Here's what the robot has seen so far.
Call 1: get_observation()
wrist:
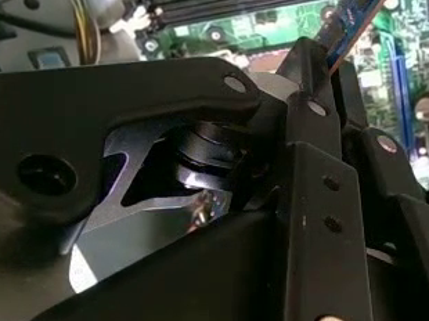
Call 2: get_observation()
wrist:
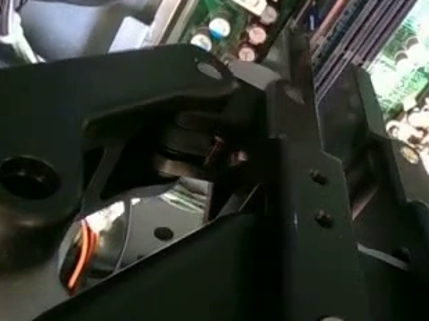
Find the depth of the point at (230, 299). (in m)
0.073 m
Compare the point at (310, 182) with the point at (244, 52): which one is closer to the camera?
the point at (310, 182)
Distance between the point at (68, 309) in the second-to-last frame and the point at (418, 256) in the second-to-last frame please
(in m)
0.051 m
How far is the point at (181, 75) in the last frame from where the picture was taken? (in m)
0.105 m
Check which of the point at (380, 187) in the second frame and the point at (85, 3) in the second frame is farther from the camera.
the point at (85, 3) in the second frame
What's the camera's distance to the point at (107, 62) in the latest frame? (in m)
0.097 m
